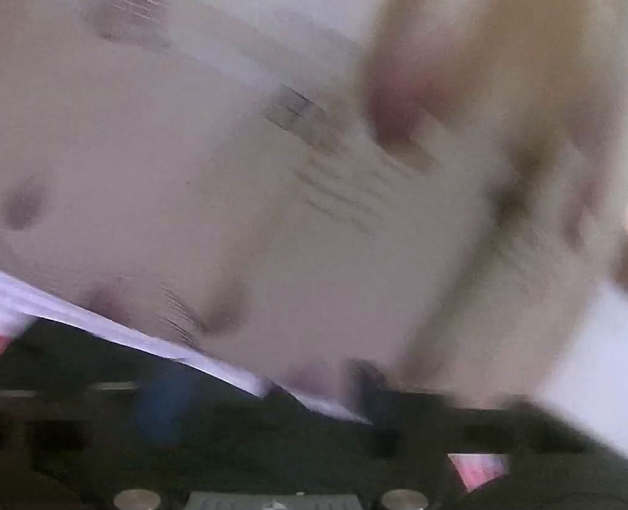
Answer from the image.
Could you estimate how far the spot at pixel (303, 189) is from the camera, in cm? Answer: 44.6 cm.
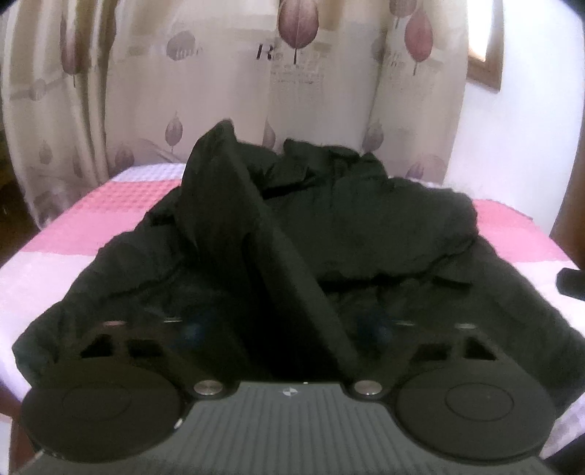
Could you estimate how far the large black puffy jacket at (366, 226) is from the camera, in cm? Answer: 35.8 cm.
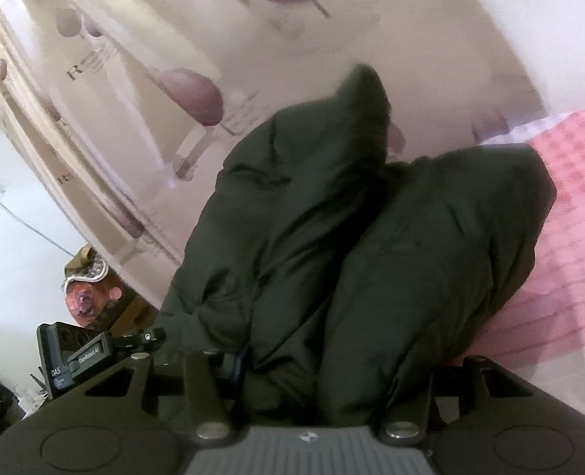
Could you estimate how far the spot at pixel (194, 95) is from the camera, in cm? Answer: 48.1 cm.
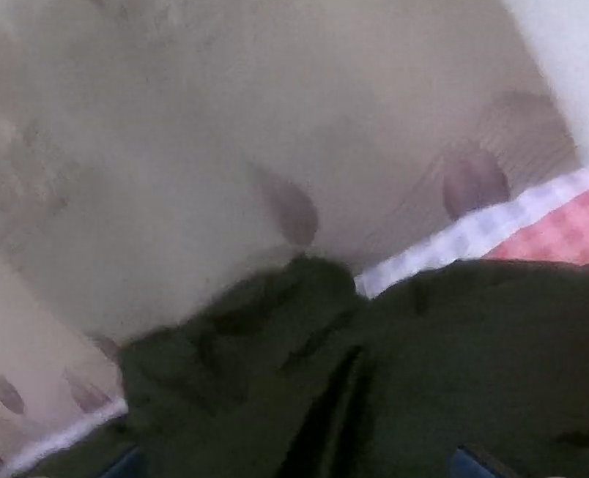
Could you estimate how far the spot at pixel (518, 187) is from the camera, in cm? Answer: 38.9 cm.
